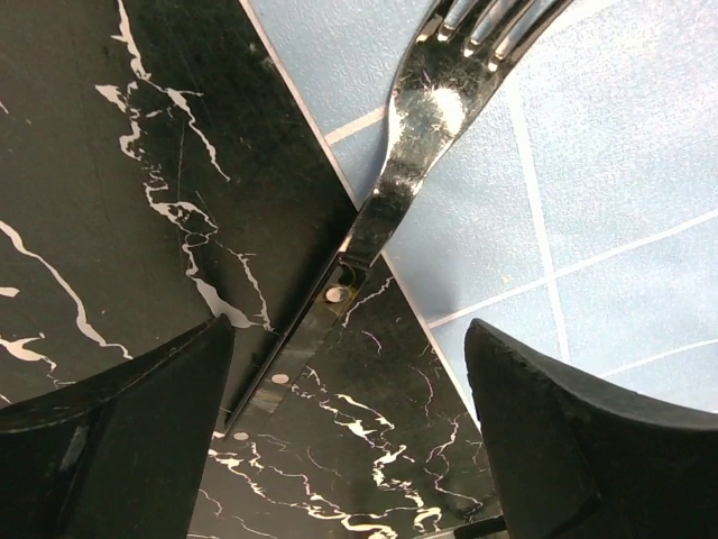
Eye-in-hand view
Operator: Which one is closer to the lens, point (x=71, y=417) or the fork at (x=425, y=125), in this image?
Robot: Point (x=71, y=417) is closer.
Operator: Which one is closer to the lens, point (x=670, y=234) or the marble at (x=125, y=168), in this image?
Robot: The marble at (x=125, y=168) is closer.
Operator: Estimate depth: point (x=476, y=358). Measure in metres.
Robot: 0.136 m.
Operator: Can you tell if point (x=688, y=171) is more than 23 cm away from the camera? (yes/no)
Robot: No
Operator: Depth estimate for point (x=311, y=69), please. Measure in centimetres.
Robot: 9.7 cm or so.
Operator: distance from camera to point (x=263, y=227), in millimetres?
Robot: Approximately 124 mm.
